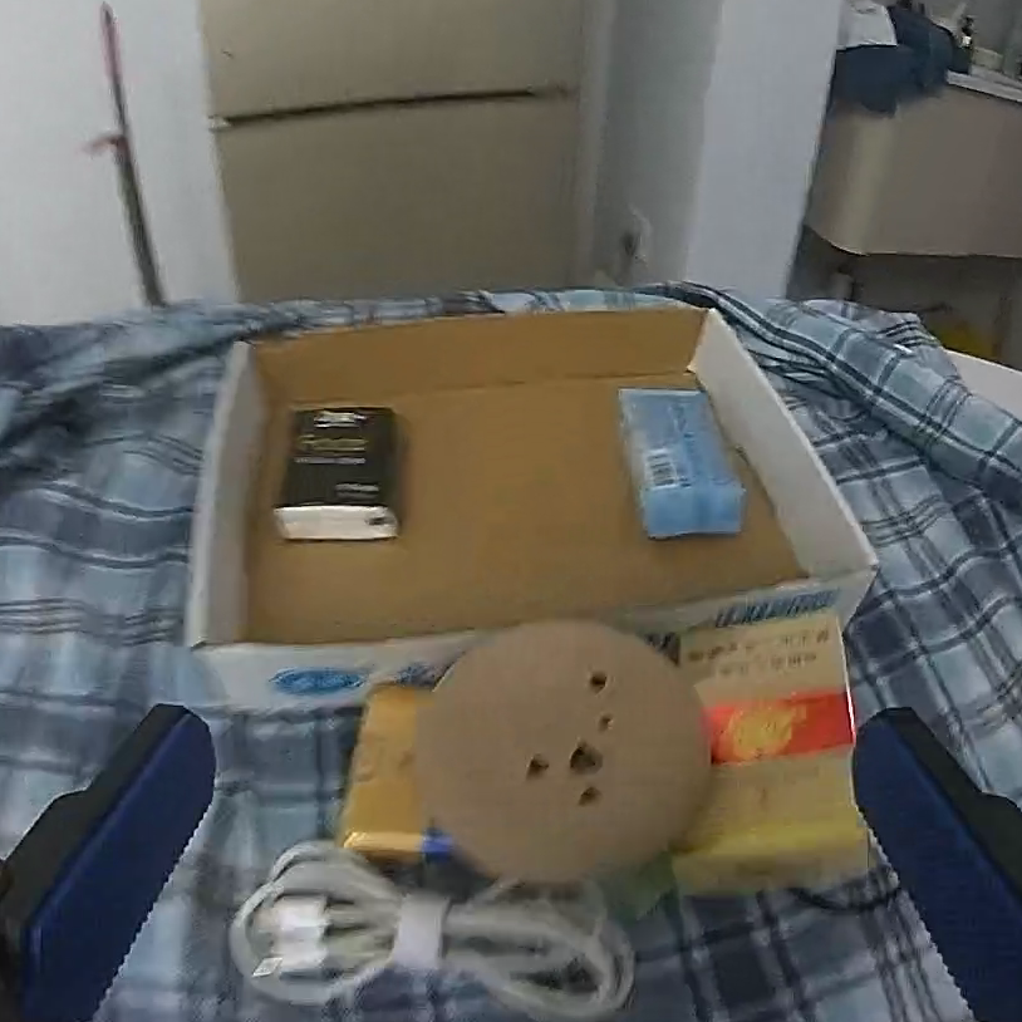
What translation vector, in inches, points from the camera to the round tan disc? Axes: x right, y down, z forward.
(0.4, 2.9, 8.0)

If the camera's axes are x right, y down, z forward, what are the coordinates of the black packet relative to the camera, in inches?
(-3.2, -0.3, 12.5)

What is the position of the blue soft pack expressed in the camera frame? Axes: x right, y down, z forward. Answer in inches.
(2.5, -0.5, 12.8)

